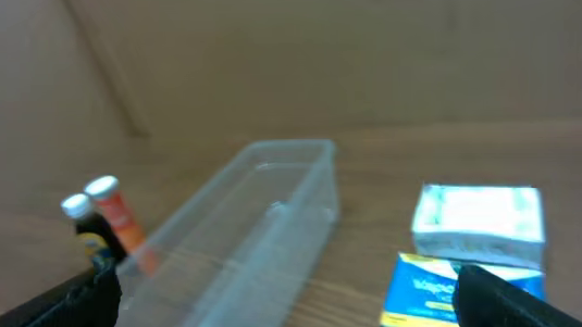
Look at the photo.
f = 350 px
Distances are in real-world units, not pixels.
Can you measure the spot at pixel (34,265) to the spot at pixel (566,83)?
86.2cm

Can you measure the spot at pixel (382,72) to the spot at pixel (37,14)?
85.8cm

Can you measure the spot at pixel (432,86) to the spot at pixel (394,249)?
33.1cm

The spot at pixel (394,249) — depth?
39.2cm

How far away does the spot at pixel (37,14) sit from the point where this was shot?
85.5cm

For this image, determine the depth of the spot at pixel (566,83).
50.9cm

